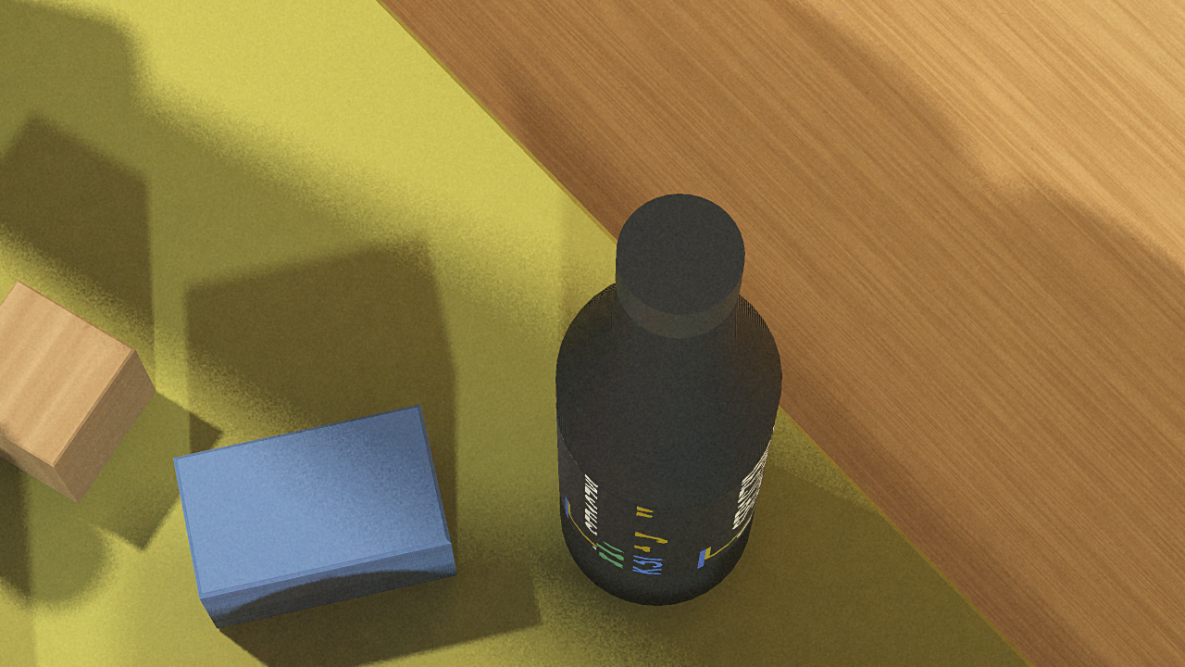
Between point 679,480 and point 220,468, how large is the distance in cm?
16.8

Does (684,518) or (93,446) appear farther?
(93,446)

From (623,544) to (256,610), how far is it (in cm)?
12.4

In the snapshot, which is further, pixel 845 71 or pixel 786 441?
pixel 845 71

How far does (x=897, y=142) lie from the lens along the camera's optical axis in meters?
1.036

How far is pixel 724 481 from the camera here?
0.720 meters

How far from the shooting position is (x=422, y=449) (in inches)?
31.97

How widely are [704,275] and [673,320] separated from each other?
0.041ft

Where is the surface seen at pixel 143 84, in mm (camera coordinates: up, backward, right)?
(82, -896, -148)

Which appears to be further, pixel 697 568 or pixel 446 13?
pixel 446 13

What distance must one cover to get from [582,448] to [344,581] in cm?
13.3

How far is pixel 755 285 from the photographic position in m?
1.308

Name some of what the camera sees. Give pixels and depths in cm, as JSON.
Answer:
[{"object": "block", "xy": [64, 392], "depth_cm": 81.7}]

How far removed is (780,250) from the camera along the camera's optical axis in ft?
4.068

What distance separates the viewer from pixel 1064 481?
115.0 centimetres

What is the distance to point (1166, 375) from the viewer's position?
984 mm

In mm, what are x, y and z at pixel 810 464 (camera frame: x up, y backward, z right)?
(-41, -855, 69)

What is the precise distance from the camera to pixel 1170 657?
1198 mm
